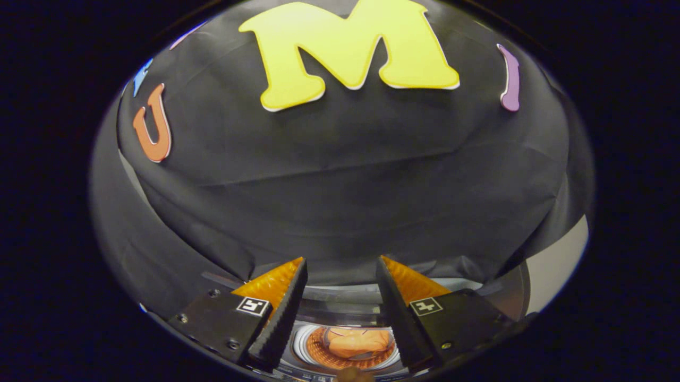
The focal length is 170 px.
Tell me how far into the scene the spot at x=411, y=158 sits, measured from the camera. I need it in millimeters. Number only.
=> 355
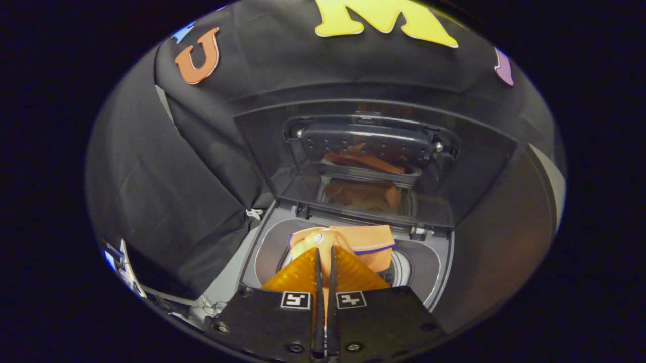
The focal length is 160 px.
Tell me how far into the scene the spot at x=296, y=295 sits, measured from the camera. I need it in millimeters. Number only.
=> 64
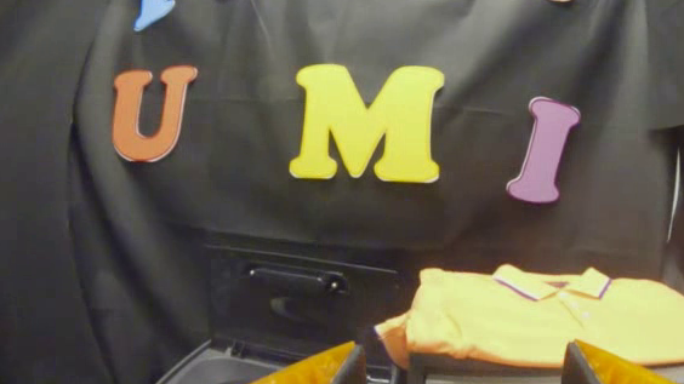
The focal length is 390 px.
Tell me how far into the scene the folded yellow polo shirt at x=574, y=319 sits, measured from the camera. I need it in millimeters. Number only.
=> 366
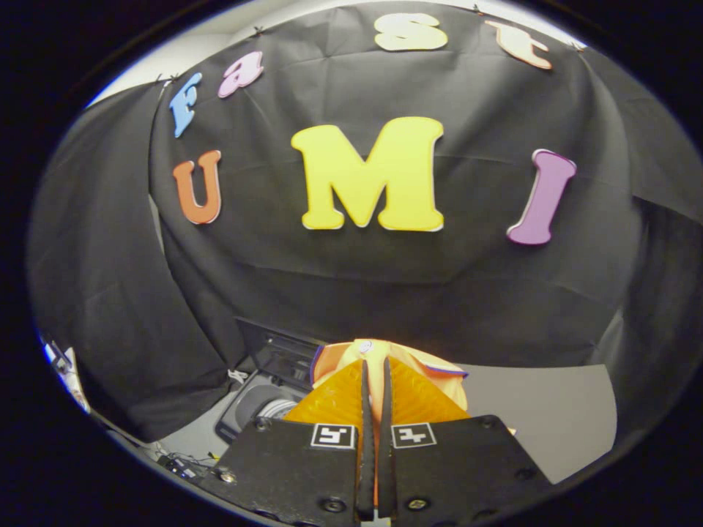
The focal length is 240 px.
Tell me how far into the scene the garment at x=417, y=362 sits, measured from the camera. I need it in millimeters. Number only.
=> 140
